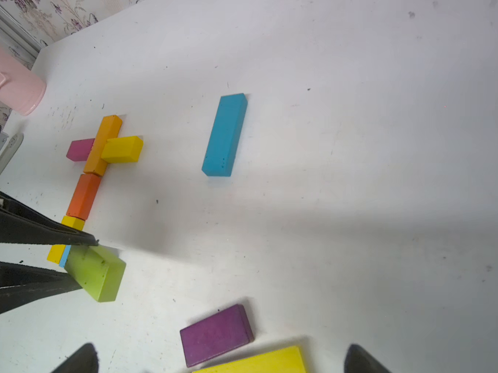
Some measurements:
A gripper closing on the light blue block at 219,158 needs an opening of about 3.1 cm.
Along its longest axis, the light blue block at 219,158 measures 9.1 cm.
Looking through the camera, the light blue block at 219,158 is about 25.5 cm away.
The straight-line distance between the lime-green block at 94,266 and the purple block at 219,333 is 11.2 cm.
